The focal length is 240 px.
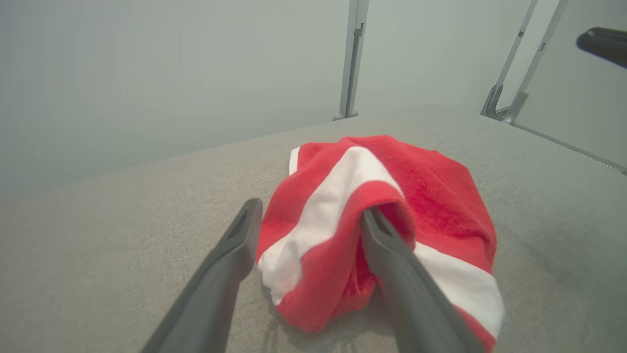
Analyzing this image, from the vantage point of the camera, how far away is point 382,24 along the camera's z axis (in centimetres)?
72.1

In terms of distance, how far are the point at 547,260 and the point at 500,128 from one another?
383 millimetres

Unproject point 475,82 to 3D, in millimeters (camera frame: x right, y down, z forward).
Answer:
(796, -510, 1142)

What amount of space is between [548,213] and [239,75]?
64.0 cm

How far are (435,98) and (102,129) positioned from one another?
46.07 inches

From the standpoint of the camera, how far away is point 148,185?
278 mm

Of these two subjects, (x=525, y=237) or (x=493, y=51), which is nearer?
(x=525, y=237)

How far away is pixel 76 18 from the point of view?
0.389 metres

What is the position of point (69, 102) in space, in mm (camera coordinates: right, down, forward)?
(-482, -169, 452)

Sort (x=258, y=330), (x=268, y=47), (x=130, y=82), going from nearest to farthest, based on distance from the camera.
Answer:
(x=258, y=330) < (x=130, y=82) < (x=268, y=47)

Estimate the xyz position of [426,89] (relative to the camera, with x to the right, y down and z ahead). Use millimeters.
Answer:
(475, -408, 991)

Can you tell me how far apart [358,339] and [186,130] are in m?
0.609

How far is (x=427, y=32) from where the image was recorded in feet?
2.686

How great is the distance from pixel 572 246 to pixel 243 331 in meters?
0.344

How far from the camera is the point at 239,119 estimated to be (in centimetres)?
65.0

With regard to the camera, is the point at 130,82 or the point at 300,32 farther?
the point at 300,32

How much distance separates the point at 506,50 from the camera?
3.683ft

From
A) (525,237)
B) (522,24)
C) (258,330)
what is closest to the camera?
(258,330)

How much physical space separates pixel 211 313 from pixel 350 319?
13.3 cm

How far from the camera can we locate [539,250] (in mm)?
233

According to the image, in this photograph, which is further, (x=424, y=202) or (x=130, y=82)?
(x=130, y=82)

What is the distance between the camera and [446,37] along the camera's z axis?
34.48 inches

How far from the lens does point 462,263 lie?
0.481 ft
